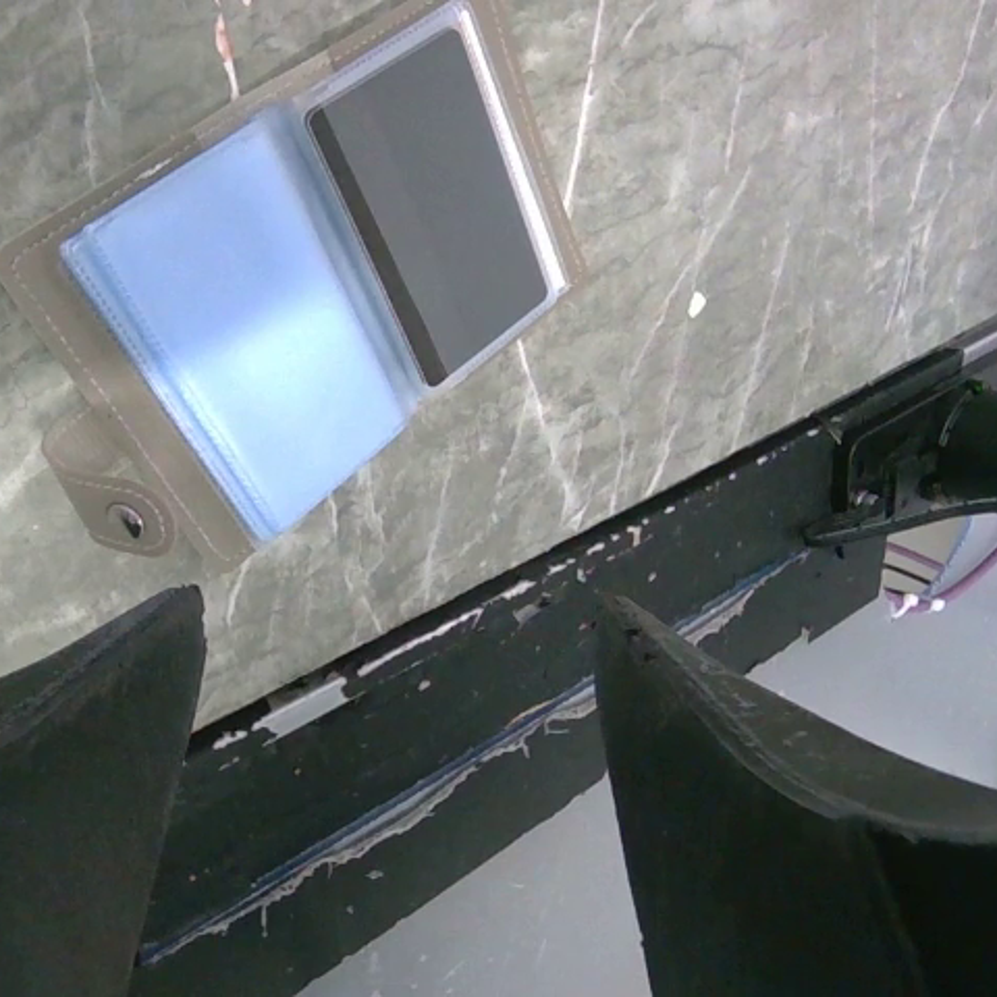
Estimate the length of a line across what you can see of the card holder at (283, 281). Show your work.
Actual size ~ 9.7 cm
Opposite edges: (203, 124), (394, 434)
Size in the image = sqrt((394 - 203)**2 + (434 - 124)**2) = 364 px
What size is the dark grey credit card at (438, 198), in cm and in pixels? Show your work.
Actual size ~ 8.4 cm
Opposite edges: (380, 72), (501, 333)
Size in the image = sqrt((501 - 380)**2 + (333 - 72)**2) = 288 px
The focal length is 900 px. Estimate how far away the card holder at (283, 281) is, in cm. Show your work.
Depth = focal length * actual size / size in the image = 900 * 9.7 / 364 = 24.0 cm
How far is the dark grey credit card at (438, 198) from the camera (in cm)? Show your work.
Depth = focal length * actual size / size in the image = 900 * 8.4 / 288 = 26.2 cm
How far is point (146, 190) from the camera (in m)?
0.207
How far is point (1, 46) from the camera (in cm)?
19.5
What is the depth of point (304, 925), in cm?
31.9
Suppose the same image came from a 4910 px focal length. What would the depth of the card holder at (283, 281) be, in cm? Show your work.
Depth = focal length * actual size / size in the image = 4910 * 9.7 / 364 = 130.8 cm
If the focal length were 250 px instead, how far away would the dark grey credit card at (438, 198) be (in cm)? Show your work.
Depth = focal length * actual size / size in the image = 250 * 8.4 / 288 = 7.3 cm
